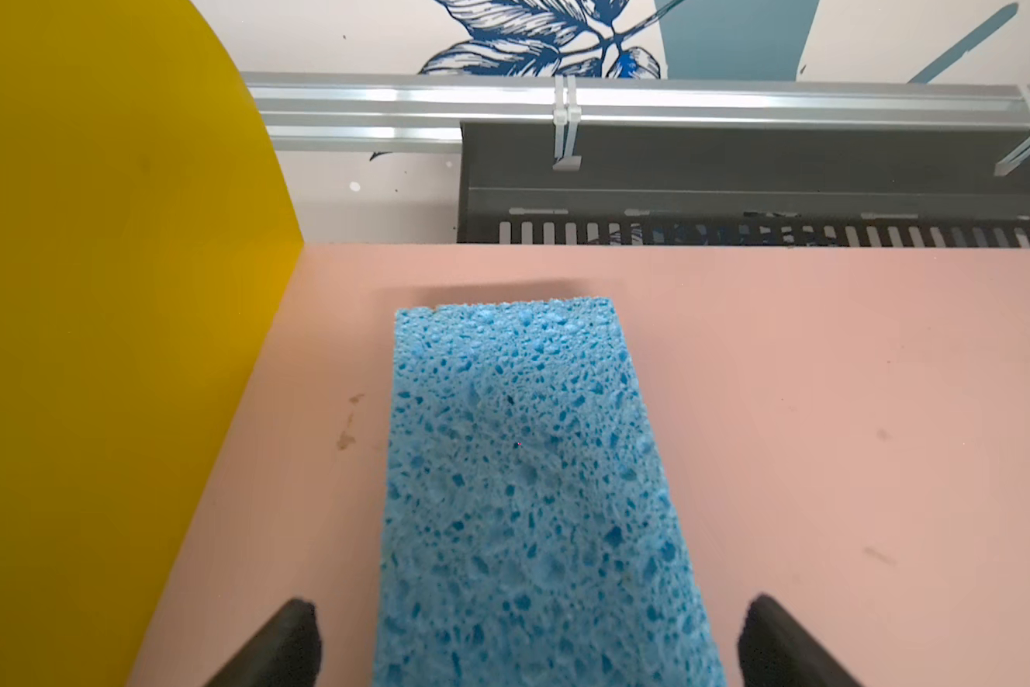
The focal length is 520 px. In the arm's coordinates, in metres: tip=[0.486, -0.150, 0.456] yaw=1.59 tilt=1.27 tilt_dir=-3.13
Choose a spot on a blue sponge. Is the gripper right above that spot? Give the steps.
Blue sponge: at (545, 659)
Spot straight below the gripper: (517, 663)
Gap right in the image ≈ 0.006 m
Gap up in the image ≈ 0.001 m
Image right, in the arm's axes = (cos(yaw), sin(yaw)) = (cos(1.59), sin(1.59)) = (-0.019, 1.000)
Image up, in the arm's axes = (-sin(yaw), cos(yaw)) = (-1.000, -0.019)
Move = gap right * image right + gap up * image up = 0.006 * (-0.019, 1.000) + 0.001 * (-1.000, -0.019) = (-0.001, 0.006) m
New position = tip + move = (0.486, -0.150) + (-0.001, 0.006) = (0.485, -0.144) m
Distance to move = sqrt((-0.001)^2 + 0.006^2) = 0.006 m
Lined up (within 0.02 m)? 0.006 < 0.02, so yes
